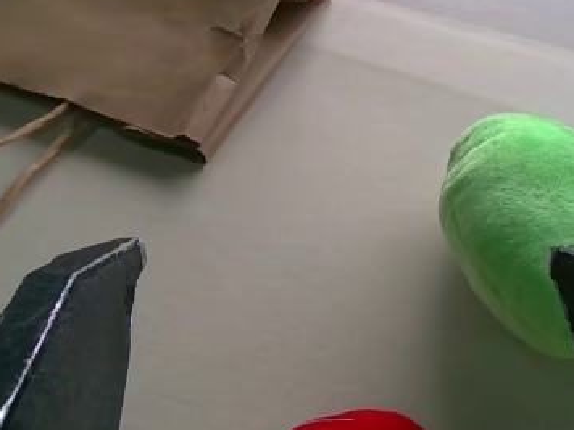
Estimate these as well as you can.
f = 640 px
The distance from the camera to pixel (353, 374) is 19 centimeters.
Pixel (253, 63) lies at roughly 27 centimeters from the camera.
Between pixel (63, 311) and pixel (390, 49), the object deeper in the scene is pixel (390, 49).
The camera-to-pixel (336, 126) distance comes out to 25 centimeters.
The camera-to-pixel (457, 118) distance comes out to 25 centimeters.
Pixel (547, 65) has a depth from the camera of 26 centimeters.
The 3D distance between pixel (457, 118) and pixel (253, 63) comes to 9 centimeters.
